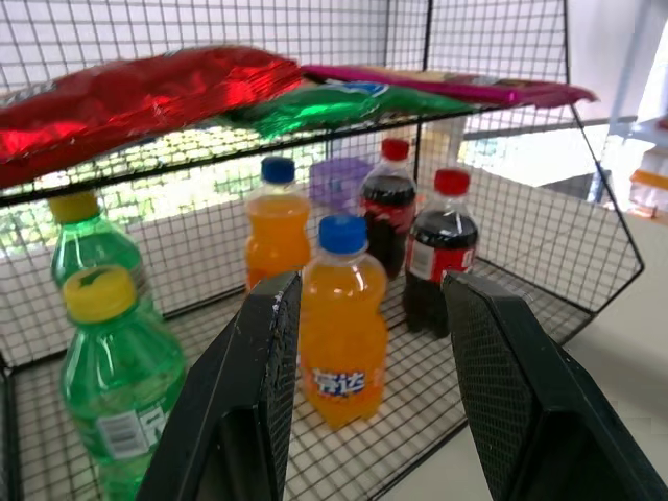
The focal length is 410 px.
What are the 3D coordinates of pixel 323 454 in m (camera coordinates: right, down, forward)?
(-0.007, 0.138, 0.280)

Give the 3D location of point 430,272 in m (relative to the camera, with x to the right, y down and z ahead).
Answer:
(0.082, 0.017, 0.348)

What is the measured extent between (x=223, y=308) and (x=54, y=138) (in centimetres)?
29.6

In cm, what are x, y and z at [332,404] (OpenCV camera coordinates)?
(-0.1, 10.8, 29.4)

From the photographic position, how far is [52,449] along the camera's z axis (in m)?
0.284

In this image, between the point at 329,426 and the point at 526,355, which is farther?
the point at 329,426

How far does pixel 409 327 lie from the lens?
0.387 m

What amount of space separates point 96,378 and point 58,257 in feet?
0.493

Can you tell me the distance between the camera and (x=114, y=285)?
0.198 m

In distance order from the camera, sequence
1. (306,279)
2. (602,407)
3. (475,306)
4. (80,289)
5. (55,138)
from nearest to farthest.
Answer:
(602,407), (475,306), (55,138), (80,289), (306,279)

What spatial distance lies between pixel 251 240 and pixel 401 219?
6.01 inches

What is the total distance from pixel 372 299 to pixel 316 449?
0.114 metres

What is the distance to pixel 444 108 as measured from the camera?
23.7 cm

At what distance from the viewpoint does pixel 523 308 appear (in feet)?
0.251

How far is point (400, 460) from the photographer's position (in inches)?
10.77

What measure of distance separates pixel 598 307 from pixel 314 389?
310mm

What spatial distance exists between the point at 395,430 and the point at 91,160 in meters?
0.256

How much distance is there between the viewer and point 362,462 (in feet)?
0.898

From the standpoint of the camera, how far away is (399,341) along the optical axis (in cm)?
37.9

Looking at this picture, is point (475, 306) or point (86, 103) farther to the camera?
point (86, 103)

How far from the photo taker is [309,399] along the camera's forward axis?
1.020 ft

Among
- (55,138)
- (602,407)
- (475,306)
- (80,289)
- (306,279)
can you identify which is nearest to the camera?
(602,407)
